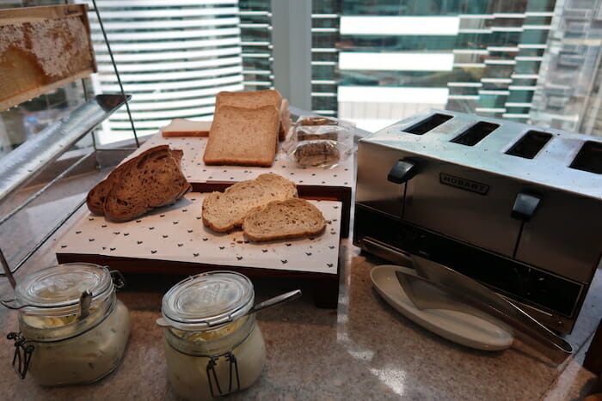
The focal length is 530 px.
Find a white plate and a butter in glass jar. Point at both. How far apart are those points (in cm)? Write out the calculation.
White plate: at (440, 318), depth ≈ 60.2 cm
Butter in glass jar: at (69, 325), depth ≈ 50.5 cm
Difference in the image plane ≈ 38.1 cm
Depth difference = 60.2 − 50.5 = 9.7 cm
Straight-line distance = √(difference in the image plane² + depth difference²) = √(38.1² + 9.7²) = 39.3 cm
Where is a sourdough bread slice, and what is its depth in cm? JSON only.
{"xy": [111, 179], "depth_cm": 71.2}
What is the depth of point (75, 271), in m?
0.548
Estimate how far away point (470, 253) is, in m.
0.597
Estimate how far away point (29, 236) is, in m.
0.805
